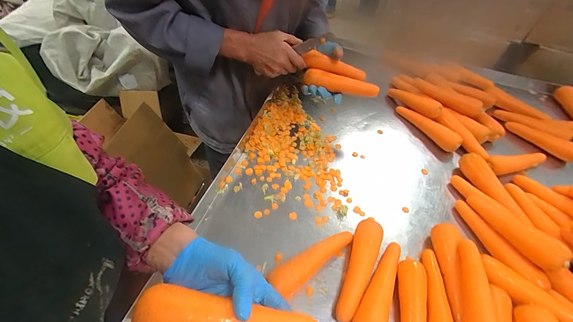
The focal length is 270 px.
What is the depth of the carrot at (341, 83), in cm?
64.3
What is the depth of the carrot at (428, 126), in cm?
73.5
